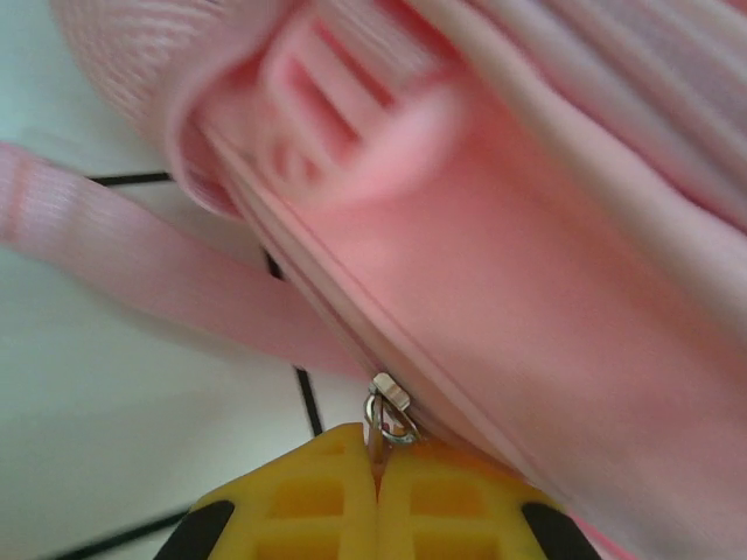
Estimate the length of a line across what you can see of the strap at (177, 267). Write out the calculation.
Physical size: about 2.6 cm
Edge pixels: (154, 315), (191, 239)
Size in pixels = sqrt((191 - 154)^2 + (315 - 239)^2) = 85 px
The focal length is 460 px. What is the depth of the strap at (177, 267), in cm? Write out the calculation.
Depth = focal length * physical size / size in pixels = 460 * 2.6 / 85 = 14.1 cm
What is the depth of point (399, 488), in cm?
6.3
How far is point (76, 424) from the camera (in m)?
0.118
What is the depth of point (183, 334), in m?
0.135
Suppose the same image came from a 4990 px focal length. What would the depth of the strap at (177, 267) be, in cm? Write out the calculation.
Depth = focal length * physical size / size in pixels = 4990 * 2.6 / 85 = 152.6 cm
